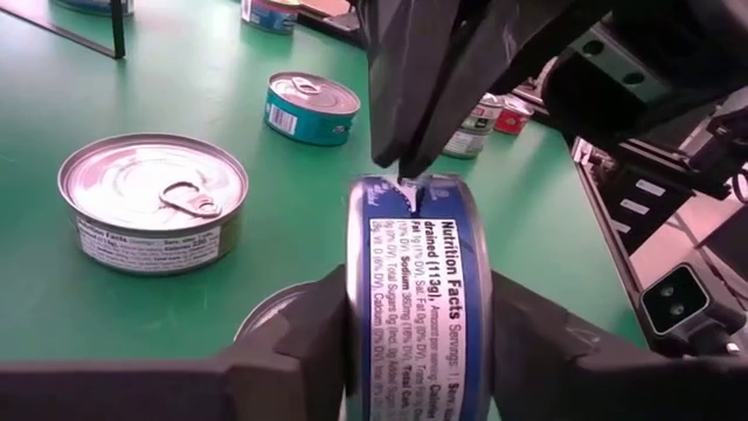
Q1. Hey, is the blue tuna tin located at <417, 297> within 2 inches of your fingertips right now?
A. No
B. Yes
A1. B

